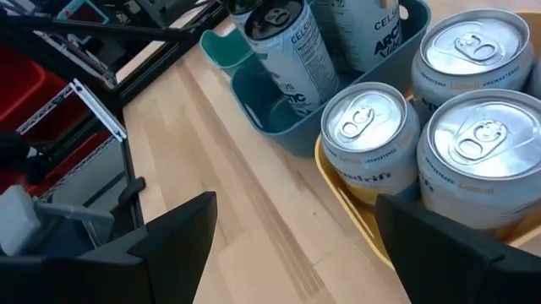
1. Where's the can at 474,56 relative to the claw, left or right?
Right.
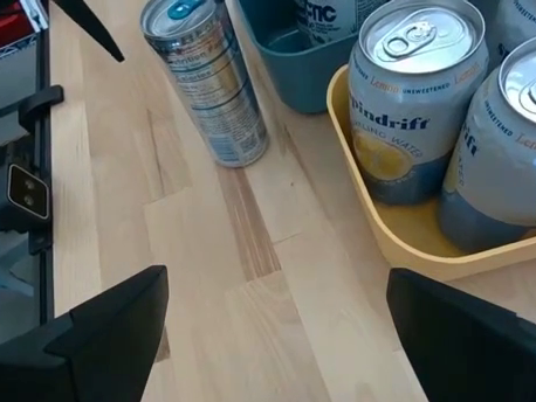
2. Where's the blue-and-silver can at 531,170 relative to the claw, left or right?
Right.
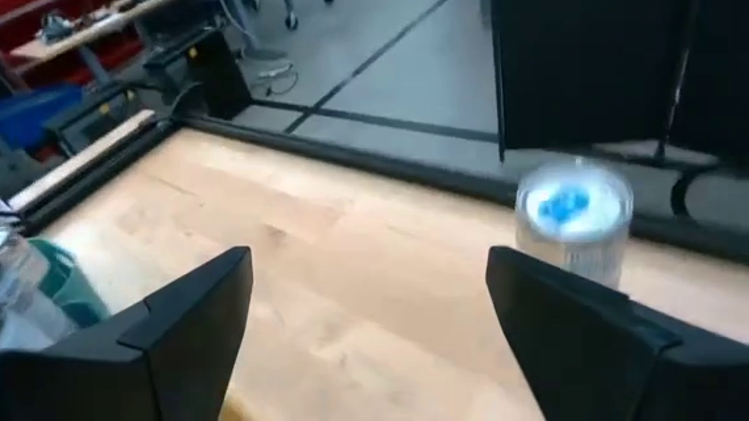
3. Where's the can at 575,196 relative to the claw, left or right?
Right.
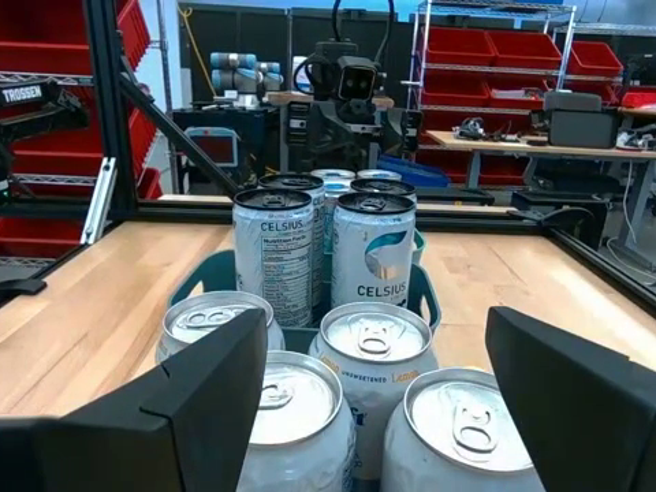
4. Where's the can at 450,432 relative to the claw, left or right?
Right.
